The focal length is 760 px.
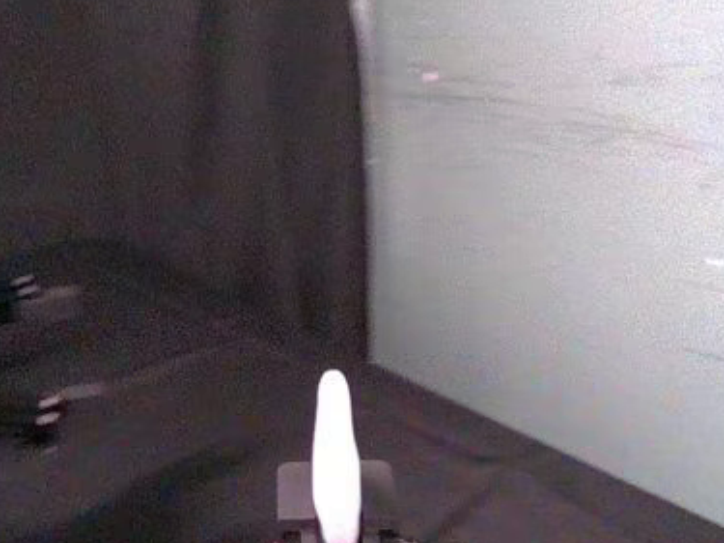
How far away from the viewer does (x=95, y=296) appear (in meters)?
0.728

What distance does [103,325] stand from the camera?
668 mm

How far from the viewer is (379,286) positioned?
3.328 feet

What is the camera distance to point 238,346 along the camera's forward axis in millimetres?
636

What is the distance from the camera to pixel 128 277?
0.779m

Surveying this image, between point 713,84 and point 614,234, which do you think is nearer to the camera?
point 713,84

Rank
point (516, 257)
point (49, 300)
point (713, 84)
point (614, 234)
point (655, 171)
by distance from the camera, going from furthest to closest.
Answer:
point (516, 257)
point (614, 234)
point (655, 171)
point (713, 84)
point (49, 300)

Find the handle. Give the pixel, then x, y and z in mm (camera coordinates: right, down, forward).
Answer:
(333, 462), at (-6, 36, 148)

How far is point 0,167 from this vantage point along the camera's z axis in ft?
2.590

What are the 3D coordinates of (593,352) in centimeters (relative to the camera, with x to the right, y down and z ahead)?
(23.9, 8.2, 82.9)

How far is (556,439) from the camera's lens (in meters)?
0.893

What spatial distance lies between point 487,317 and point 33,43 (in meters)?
0.592

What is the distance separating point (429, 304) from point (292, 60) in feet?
1.123

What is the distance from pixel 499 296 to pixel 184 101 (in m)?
0.426

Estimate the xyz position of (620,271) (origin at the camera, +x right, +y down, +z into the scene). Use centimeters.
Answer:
(25.3, -0.2, 78.1)

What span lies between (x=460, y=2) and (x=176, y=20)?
314 millimetres

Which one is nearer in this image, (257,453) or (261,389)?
(257,453)

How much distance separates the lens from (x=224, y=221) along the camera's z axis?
0.933m
